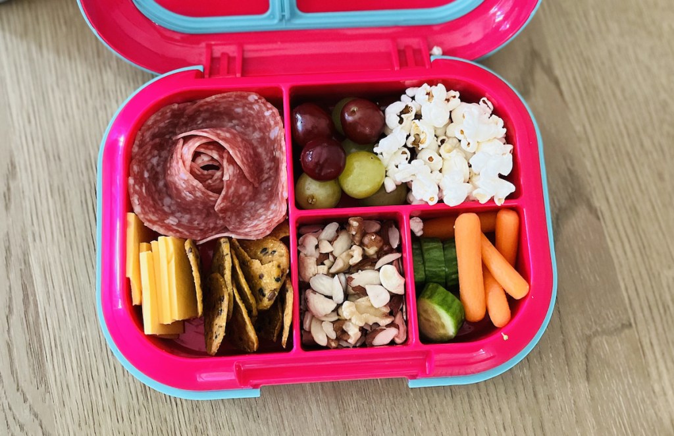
How long is it, the baby carrot seen at 470,266?
Answer:
Roughly 0.050 m.
How long is it, the cheese slice seen at 133,252?
Answer:
Roughly 0.040 m.
How wide do my fingers need to spread to hold the baby carrot seen at 470,266?
Answer:
Roughly 0.011 m.
Before I pick it up, is the folded salami slice seen at 211,168 wider than 0.1 m?
Answer:
No
